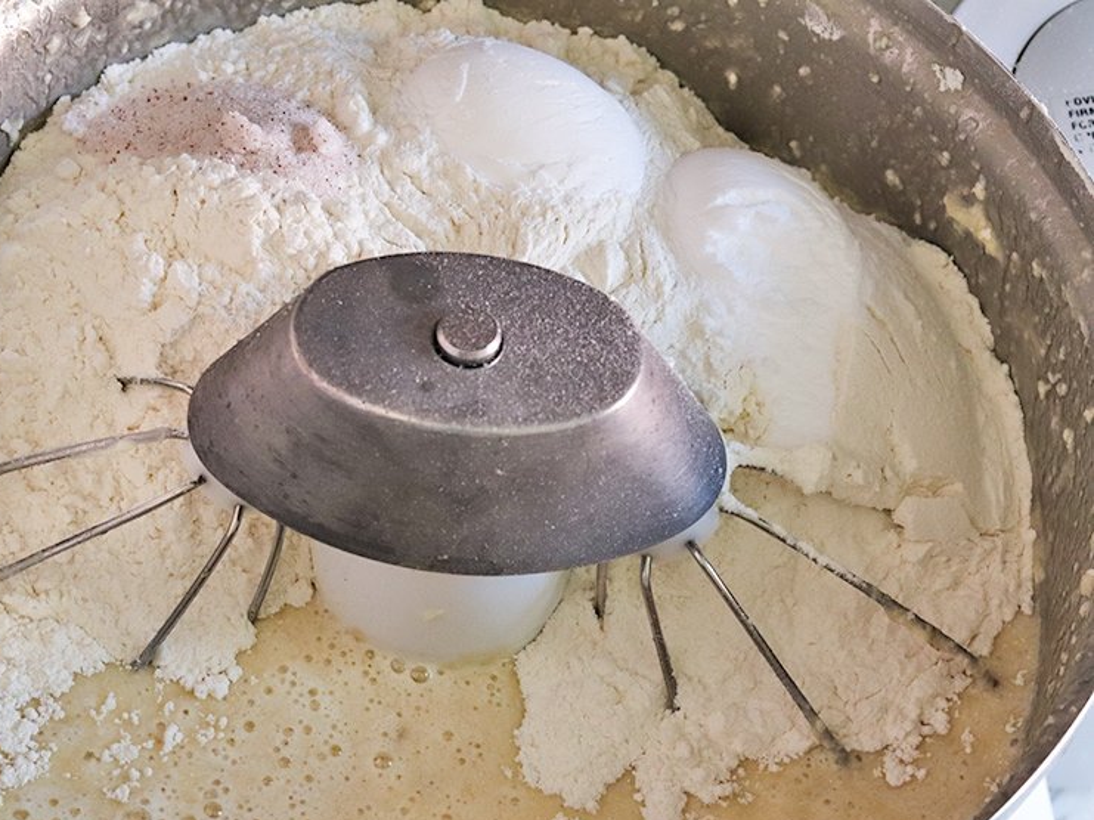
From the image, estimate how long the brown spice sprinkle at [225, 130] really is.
0.060 m

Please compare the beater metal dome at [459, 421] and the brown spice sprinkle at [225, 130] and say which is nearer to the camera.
the beater metal dome

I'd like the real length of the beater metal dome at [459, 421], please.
0.097 m

